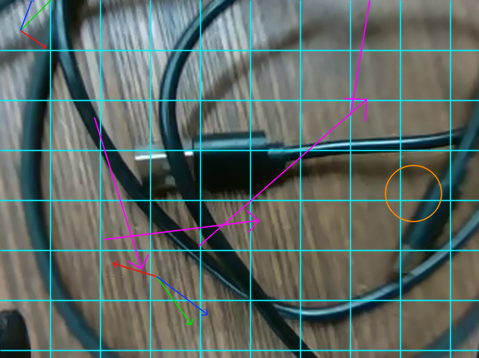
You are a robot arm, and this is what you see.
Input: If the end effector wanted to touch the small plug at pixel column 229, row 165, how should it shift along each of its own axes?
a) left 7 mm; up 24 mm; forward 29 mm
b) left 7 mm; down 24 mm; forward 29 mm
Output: a
